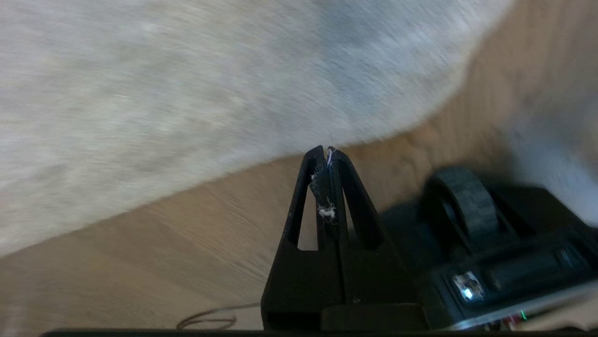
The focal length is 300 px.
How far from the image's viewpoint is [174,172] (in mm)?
399

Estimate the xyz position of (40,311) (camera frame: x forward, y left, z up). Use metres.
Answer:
(0.614, 0.527, -0.276)

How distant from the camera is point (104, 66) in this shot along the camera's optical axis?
273 mm

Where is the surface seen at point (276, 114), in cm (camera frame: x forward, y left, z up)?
(36.6, 2.8, 7.1)

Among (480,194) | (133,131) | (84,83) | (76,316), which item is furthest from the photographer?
(76,316)

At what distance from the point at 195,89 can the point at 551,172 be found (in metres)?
0.775

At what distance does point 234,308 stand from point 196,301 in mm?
124

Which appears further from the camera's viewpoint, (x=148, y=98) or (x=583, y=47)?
(x=583, y=47)

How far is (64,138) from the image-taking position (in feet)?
1.044

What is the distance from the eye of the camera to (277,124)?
1.240 feet

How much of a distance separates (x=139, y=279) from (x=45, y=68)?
1.584 feet

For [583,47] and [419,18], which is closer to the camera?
[419,18]

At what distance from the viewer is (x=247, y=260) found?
26.82 inches

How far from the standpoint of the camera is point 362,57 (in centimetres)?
33.0

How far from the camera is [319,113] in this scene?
0.376 metres

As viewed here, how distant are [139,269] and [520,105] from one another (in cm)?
74.8

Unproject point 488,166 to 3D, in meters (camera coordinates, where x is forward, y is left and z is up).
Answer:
(0.644, -0.400, 0.016)

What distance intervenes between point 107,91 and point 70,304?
563mm

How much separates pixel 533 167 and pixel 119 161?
0.799 m

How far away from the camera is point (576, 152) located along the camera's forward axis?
645mm

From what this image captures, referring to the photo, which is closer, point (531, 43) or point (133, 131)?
point (133, 131)

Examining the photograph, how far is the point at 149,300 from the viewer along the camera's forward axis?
2.322ft

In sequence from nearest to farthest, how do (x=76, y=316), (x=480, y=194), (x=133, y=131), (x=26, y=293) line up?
(x=133, y=131)
(x=480, y=194)
(x=26, y=293)
(x=76, y=316)
